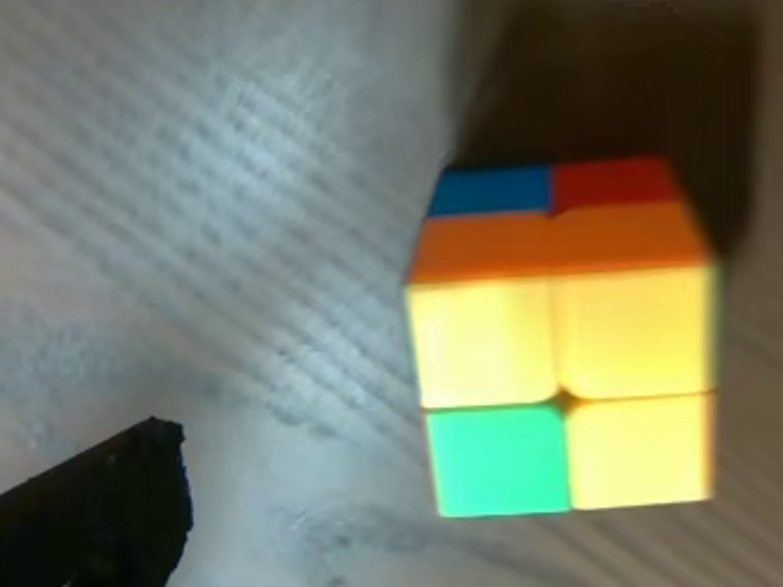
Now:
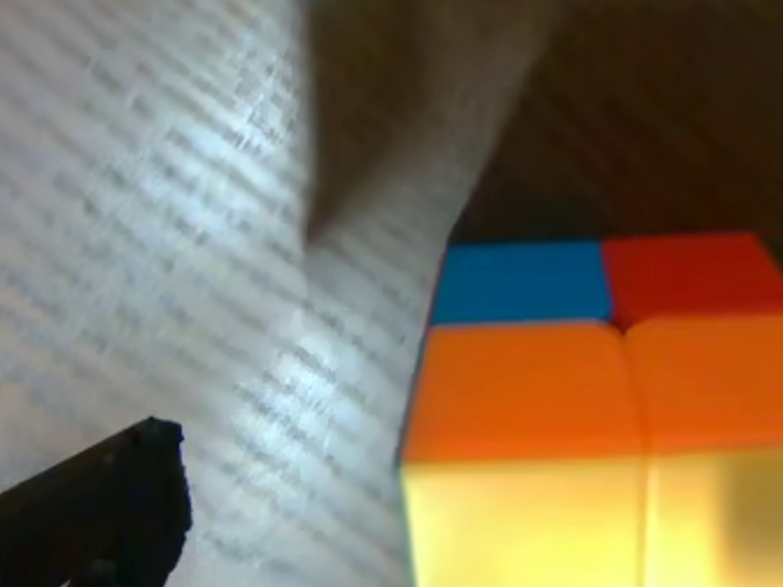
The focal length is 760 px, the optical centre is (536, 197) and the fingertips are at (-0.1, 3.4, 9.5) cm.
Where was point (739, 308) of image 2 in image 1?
[637, 199]
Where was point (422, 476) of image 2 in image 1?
[419, 292]
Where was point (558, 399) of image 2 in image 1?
[504, 250]
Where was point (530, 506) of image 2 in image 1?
[485, 311]
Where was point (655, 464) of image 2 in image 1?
[561, 281]
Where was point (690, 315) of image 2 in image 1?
[603, 204]
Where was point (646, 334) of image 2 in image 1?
[570, 216]
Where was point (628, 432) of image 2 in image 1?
[545, 265]
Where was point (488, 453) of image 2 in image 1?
[458, 278]
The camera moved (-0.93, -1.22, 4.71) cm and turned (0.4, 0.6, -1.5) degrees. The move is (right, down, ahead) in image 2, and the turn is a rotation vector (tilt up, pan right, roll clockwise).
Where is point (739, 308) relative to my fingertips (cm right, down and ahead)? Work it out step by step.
Same point in image 1: (637, 199)
Lens distortion: small
With the camera's turn undone = (637, 199) rotated by (-0.4, -0.6, 1.5) degrees = (629, 207)
Parallax in x = 629 − 739 = -110 px
Pixels from centre = 629 − 536 = 93 px
Depth = (focal length × move right − pixels from centre × move ahead) / parallax = (760 × (-0.93) − 93 × 4.71) / (-110) = (-706.8 − 438.03) / (-110) = -1144.83 / (-110) = 10.4 cm
Right of the camera = (x − centre x) × depth / focal length = (739 − 536) × 10.4 / 760 = 2.8 cm
Down from the camera = (y − centre y) × depth / focal length = (308 − 197) × 10.4 / 760 = 1.5 cm
Offset = (right, down, depth) − fingertips = (2.8, 1.5, 10.4) − (-0.1, 3.4, 9.5) = (2.9, -1.9, 0.9) cm
If I closed now, would that point be between the fingertips? no
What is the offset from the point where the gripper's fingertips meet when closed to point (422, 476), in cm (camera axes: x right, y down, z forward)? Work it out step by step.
Same point in image 1: (419, 292)
Lens distortion: small
With the camera's turn undone = (419, 292) rotated by (-0.4, -0.6, 1.5) degrees = (408, 294)
Parallax in y = 294 − 476 = -182 px
Pixels from centre = 294 − 197 = 97 px
Depth = (focal length × move down − pixels from centre × move ahead) / parallax = (760 × (-1.22) − 97 × 4.71) / (-182) = (-927.2 − 456.87) / (-182) = -1384.07 / (-182) = 7.6 cm
Right of the camera = (x − centre x) × depth / focal length = (422 − 536) × 7.6 / 760 = -1.1 cm
Down from the camera = (y − centre y) × depth / focal length = (476 − 197) × 7.6 / 760 = 2.8 cm
Offset = (right, down, depth) − fingertips = (-1.1, 2.8, 7.6) − (-0.1, 3.4, 9.5) = (-1.0, -0.6, -1.9) cm
If I closed now, would that point be between the fingertips? maybe
